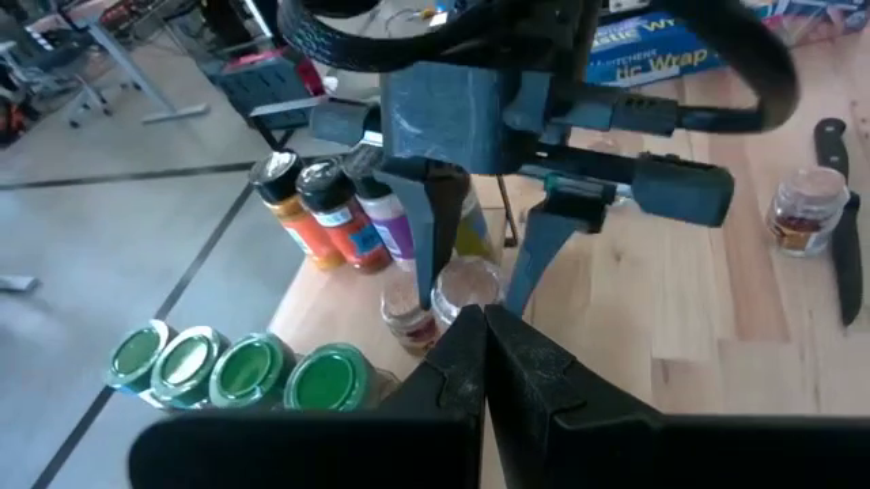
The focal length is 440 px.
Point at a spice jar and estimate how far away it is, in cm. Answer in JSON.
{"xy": [276, 170], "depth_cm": 34.5}
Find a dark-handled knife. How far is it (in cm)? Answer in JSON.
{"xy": [832, 155], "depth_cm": 36.4}
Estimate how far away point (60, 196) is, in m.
2.91
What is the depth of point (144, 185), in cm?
262.0
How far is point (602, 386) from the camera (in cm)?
6.4
